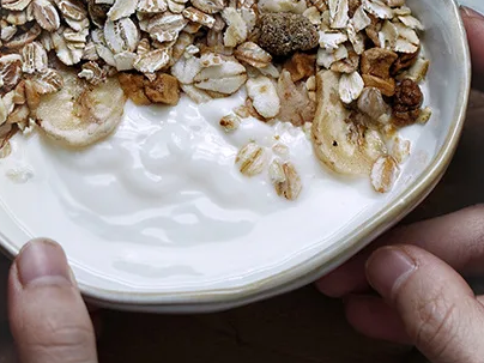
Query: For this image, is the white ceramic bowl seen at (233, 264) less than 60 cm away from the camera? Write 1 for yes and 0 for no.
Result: 1
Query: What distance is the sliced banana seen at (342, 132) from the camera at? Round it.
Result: Looks like 39 cm.
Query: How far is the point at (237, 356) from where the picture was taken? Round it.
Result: I'd say 44 cm.
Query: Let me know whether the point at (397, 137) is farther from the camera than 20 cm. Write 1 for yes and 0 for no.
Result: 1
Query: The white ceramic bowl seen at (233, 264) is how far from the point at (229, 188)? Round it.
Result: Estimated: 2 cm.
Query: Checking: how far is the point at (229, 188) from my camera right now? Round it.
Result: Roughly 39 cm from the viewpoint.
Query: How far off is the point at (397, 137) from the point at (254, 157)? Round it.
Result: It comes to 4 cm.
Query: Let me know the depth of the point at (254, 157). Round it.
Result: Close to 39 cm.
